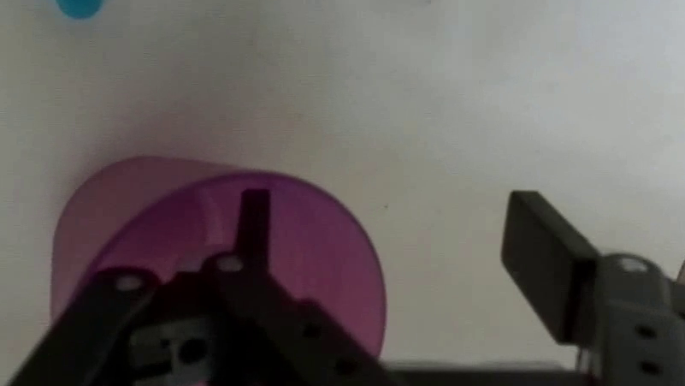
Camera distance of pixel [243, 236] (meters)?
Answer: 0.13
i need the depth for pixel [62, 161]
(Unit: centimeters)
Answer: 19
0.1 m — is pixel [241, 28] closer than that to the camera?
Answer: No.
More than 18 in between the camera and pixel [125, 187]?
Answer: No.
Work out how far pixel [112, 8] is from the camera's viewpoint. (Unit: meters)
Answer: 0.17
